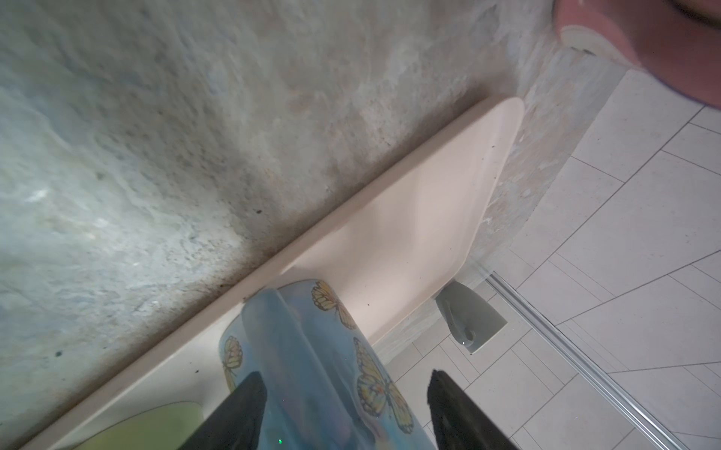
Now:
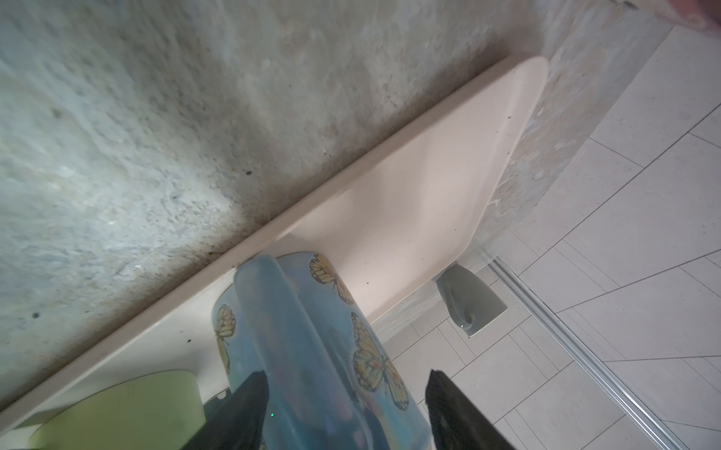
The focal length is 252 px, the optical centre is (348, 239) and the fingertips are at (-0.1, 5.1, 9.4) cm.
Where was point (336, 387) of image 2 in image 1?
[340, 414]
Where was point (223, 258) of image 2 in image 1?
[234, 290]
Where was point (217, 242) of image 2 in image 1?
[228, 274]
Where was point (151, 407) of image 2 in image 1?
[159, 441]
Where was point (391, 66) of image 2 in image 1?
[384, 113]
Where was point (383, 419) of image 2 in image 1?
[389, 444]
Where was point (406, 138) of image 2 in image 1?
[399, 173]
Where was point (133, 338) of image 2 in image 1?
[149, 371]
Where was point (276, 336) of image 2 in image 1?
[281, 365]
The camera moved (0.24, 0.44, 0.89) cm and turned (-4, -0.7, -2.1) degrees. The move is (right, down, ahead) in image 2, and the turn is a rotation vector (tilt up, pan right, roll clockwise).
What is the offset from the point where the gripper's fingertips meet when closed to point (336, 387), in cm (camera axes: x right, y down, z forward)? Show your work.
Same point in image 1: (340, 414)
Lens distortion: small
Without the rotation = (340, 414) rotated by (4, 0.7, 2.1) degrees = (338, 389)
Parallax in x = 338 - 336 = 2 px, too small to triangulate
Depth by eye ≈ 9.5 cm
Right of the camera ≈ -0.4 cm
Down from the camera ≈ 5.2 cm
Offset = (right, down, depth) - fingertips = (-0.4, 5.2, 9.5) - (-0.1, 5.1, 9.4) = (-0.3, 0.1, 0.1) cm
Would closing now pinch that exact spot? yes
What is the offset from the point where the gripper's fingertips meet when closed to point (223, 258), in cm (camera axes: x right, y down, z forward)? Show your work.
Same point in image 1: (234, 290)
Lens distortion: small
Without the rotation = (234, 290) rotated by (4, 0.7, 2.1) degrees = (237, 268)
Parallax in x = 237 - 223 = 14 px
Pixels from centre = 237 - 348 = -111 px
Depth = (focal length · move right - pixels from centre · move ahead) / parallax = (252 · 0.24 - (-111) · 0.89) / 14 = (60.48 - (-98.79)) / 14 = 159.27 / 14 = 11.4 cm
Right of the camera = (x - centre x) · depth / focal length = (223 - 348) · 11.4 / 252 = -5.7 cm
Down from the camera = (y - centre y) · depth / focal length = (258 - 239) · 11.4 / 252 = 0.9 cm
Offset = (right, down, depth) - fingertips = (-5.7, 0.9, 11.4) - (-0.1, 5.1, 9.4) = (-5.6, -4.2, 2.0) cm
Would closing now pinch that exact spot? no
